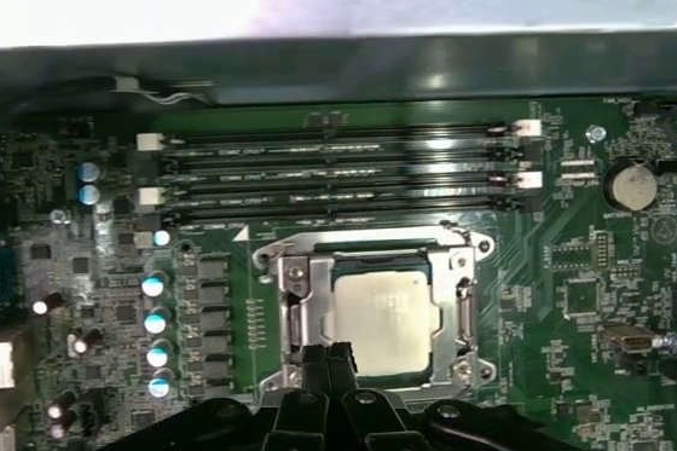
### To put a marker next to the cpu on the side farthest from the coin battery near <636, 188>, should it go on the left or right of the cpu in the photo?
Left.

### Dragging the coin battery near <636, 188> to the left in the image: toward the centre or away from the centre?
Toward the centre.

